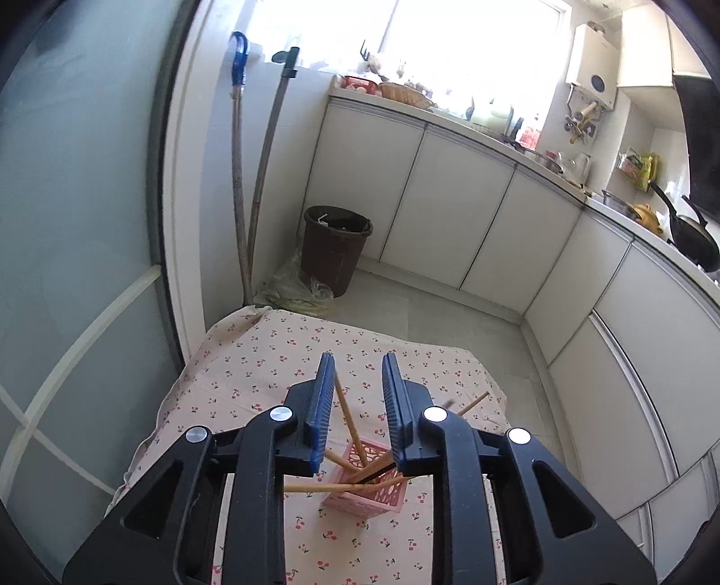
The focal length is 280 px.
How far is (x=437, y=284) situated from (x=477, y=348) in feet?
1.195

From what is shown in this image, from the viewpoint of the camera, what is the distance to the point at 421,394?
0.093 m

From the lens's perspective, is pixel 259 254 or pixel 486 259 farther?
pixel 486 259

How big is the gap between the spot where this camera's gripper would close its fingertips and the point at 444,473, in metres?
0.078

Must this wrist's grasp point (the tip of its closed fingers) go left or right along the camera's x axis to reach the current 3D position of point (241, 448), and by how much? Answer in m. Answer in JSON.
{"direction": "left", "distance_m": 0.032}

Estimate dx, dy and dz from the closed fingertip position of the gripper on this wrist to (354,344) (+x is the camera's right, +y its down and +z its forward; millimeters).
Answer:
(-11, 66, 413)

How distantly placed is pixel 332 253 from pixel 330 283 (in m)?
0.129

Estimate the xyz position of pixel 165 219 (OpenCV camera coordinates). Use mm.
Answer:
(-228, -87, 259)

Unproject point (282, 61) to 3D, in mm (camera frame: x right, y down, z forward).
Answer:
(-164, -488, 414)

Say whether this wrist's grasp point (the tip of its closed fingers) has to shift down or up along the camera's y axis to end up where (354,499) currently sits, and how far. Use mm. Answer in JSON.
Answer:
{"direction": "down", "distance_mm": 172}

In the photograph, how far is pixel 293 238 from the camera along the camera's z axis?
3.900 feet

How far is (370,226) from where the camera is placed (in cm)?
104.0

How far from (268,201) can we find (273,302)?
0.357 meters

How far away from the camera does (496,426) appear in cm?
45.0

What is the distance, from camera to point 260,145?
2.038 feet

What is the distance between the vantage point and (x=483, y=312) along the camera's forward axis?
4.352 feet

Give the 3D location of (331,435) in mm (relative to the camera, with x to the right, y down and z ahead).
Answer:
(-43, 213, 378)

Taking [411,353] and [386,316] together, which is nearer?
[411,353]

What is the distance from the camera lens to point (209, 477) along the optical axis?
0.057 metres

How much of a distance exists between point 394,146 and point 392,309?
67.3 cm

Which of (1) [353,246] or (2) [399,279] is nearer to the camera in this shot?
(1) [353,246]

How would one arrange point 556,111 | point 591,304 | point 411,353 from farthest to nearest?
point 556,111 → point 591,304 → point 411,353

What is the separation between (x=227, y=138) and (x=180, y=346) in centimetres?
40.1

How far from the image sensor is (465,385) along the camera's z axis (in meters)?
0.524

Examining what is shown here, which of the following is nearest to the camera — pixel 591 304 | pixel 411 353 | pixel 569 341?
pixel 411 353

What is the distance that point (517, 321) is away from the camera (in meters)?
1.312

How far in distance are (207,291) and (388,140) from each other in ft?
2.815
